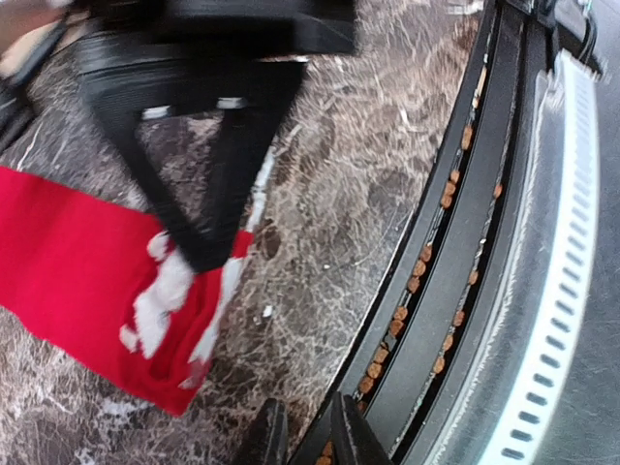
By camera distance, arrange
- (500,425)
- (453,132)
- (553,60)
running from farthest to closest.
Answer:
(553,60)
(453,132)
(500,425)

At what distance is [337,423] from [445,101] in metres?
0.192

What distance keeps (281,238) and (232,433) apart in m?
0.094

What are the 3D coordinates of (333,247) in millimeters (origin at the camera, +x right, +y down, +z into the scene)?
(15, 6, 157)

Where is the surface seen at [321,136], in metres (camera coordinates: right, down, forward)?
(0.010, -0.053, 0.175)

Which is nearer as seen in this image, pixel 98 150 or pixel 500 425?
pixel 500 425

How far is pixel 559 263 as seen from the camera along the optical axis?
15.5 centimetres

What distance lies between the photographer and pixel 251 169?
0.108 meters

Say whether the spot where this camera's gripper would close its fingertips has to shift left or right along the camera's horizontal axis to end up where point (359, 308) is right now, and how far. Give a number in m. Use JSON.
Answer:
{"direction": "right", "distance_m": 0.025}

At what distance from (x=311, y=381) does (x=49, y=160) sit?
201mm

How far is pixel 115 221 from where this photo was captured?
149mm

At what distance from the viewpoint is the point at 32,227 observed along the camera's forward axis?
149 mm

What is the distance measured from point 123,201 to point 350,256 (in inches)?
4.77

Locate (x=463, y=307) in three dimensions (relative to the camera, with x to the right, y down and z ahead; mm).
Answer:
(81, 37, 151)

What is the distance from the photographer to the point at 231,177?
107 millimetres

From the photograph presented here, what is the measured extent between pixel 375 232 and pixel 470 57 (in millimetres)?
164

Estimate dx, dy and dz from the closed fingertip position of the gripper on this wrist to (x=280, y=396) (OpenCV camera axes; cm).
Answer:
(-1.2, 2.1, 4.6)

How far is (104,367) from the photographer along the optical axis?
0.130 metres

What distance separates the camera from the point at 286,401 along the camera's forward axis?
0.135 m

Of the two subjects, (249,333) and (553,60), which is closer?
(249,333)

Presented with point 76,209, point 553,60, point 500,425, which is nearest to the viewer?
point 500,425

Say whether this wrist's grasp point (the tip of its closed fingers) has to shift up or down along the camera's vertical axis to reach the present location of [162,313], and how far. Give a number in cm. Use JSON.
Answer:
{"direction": "up", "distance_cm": 2.0}

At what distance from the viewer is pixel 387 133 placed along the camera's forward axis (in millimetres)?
177

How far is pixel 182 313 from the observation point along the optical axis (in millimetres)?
119

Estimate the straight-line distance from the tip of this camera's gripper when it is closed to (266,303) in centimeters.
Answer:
6.4

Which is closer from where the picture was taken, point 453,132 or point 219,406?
point 219,406

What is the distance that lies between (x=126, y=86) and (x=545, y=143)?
238 millimetres
